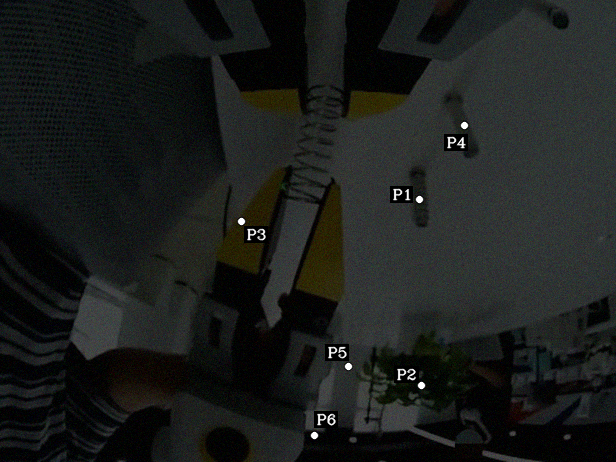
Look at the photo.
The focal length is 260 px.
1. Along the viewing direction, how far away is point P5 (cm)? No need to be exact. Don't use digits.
four hundred eighteen centimetres
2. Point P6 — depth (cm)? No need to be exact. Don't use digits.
three hundred fifty-eight centimetres
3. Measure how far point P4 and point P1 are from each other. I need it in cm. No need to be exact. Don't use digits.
nine centimetres
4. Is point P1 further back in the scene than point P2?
no
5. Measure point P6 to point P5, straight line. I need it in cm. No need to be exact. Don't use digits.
one hundred forty-eight centimetres
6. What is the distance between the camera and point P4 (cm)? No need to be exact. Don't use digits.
thirteen centimetres
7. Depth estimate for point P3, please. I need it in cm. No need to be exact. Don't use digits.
eleven centimetres
